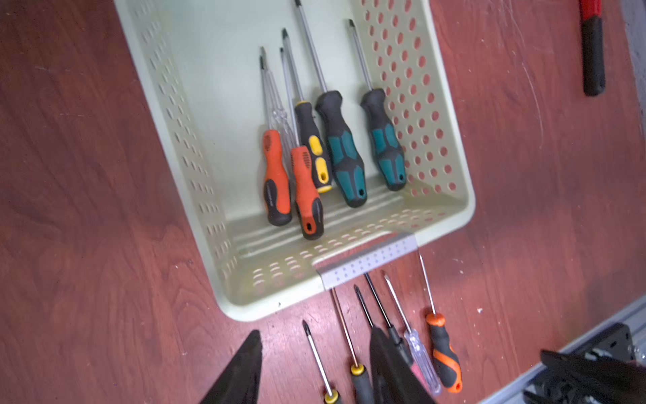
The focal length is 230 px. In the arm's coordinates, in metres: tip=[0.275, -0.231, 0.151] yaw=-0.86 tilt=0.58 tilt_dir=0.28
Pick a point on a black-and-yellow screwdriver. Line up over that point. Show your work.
Black-and-yellow screwdriver: at (360, 376)
Spot straight below the gripper: (296, 290)
Error right in the image ≈ 0.078 m
Error up in the image ≈ -0.108 m
Image right, in the arm's axes = (cos(yaw), sin(yaw)) = (cos(-0.86), sin(-0.86)) = (0.652, -0.758)
Image up, in the arm's axes = (-sin(yaw), cos(yaw)) = (0.758, 0.652)
Move = error right × image right + error up × image up = 0.078 × (0.652, -0.758) + (-0.108) × (0.758, 0.652) = (-0.031, -0.130) m
Goal = tip + move = (0.275, -0.231) + (-0.031, -0.130) = (0.244, -0.361) m
Distance to move = √((-0.031)² + (-0.130)²) = 0.134 m
Lined up already (within 0.02 m)? 0.134 ≥ 0.02, so no
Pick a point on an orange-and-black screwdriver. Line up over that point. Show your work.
Orange-and-black screwdriver: at (277, 180)
Spot straight below the gripper: (296, 290)
Error right in the image ≈ -0.009 m
Error up in the image ≈ 0.077 m
Image right, in the arm's axes = (cos(yaw), sin(yaw)) = (cos(-0.86), sin(-0.86)) = (0.652, -0.758)
Image up, in the arm's axes = (-sin(yaw), cos(yaw)) = (0.758, 0.652)
Move = error right × image right + error up × image up = -0.009 × (0.652, -0.758) + 0.077 × (0.758, 0.652) = (0.052, 0.057) m
Goal = tip + move = (0.275, -0.231) + (0.052, 0.057) = (0.327, -0.174) m
Distance to move = √(0.052² + 0.057²) = 0.077 m
Lined up already (within 0.02 m)? 0.077 ≥ 0.02, so no
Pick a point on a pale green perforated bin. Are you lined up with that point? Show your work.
Pale green perforated bin: at (196, 42)
Spot straight below the gripper: (296, 290)
Error right in the image ≈ -0.084 m
Error up in the image ≈ 0.200 m
Image right, in the arm's axes = (cos(yaw), sin(yaw)) = (cos(-0.86), sin(-0.86)) = (0.652, -0.758)
Image up, in the arm's axes = (-sin(yaw), cos(yaw)) = (0.758, 0.652)
Move = error right × image right + error up × image up = -0.084 × (0.652, -0.758) + 0.200 × (0.758, 0.652) = (0.097, 0.194) m
Goal = tip + move = (0.275, -0.231) + (0.097, 0.194) = (0.372, -0.037) m
Distance to move = √(0.097² + 0.194²) = 0.217 m
Lined up (within 0.02 m)? 0.217 ≥ 0.02, so no
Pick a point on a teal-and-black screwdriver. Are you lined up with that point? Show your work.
Teal-and-black screwdriver: at (387, 147)
Spot straight below the gripper: (296, 290)
Error right in the image ≈ 0.102 m
Error up in the image ≈ 0.112 m
Image right, in the arm's axes = (cos(yaw), sin(yaw)) = (cos(-0.86), sin(-0.86)) = (0.652, -0.758)
Image up, in the arm's axes = (-sin(yaw), cos(yaw)) = (0.758, 0.652)
Move = error right × image right + error up × image up = 0.102 × (0.652, -0.758) + 0.112 × (0.758, 0.652) = (0.151, -0.004) m
Goal = tip + move = (0.275, -0.231) + (0.151, -0.004) = (0.426, -0.235) m
Distance to move = √(0.151² + (-0.004)²) = 0.151 m
Lined up (within 0.02 m)? 0.151 ≥ 0.02, so no
